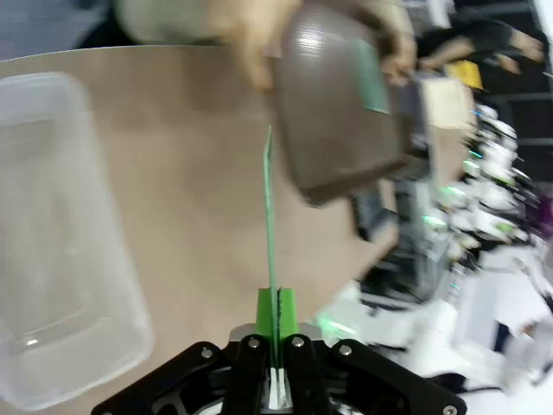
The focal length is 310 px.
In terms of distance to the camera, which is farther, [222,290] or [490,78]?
[490,78]

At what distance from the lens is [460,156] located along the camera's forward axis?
2.111 meters

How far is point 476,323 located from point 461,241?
0.954 m

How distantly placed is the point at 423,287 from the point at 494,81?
4883 millimetres

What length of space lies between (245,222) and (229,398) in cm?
47.9

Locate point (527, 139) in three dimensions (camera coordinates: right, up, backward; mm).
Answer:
(4579, 1301, -4285)

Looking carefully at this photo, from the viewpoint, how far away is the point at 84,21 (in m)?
0.992

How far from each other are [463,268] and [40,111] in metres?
3.089

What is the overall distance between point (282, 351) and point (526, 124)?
6329mm

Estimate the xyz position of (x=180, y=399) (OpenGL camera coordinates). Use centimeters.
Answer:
(-3.2, -6.1, -8.5)

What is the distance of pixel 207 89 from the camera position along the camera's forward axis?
48.8 cm

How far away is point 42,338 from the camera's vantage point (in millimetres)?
297

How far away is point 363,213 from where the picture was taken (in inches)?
33.12

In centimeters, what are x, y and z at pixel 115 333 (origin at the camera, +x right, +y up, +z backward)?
(-23.0, -17.4, -37.7)

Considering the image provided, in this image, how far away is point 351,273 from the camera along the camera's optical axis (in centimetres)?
84.3

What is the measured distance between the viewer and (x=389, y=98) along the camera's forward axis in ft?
1.628

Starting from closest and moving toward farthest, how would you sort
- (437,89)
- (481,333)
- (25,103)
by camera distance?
(25,103) → (437,89) → (481,333)

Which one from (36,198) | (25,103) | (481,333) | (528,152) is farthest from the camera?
(528,152)

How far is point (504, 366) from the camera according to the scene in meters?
0.668

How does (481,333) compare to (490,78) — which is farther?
(490,78)

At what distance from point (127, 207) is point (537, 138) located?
6320 mm

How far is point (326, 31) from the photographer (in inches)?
14.52

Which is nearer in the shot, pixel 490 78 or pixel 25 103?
pixel 25 103
